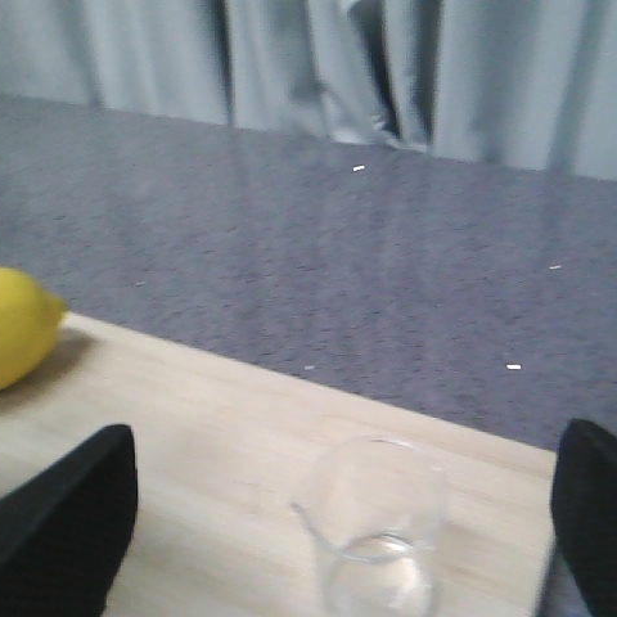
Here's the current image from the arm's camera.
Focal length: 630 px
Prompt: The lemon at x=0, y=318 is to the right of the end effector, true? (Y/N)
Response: N

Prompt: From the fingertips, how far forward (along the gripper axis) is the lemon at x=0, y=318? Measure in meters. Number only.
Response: 0.198

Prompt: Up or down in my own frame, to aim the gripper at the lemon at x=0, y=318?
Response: down

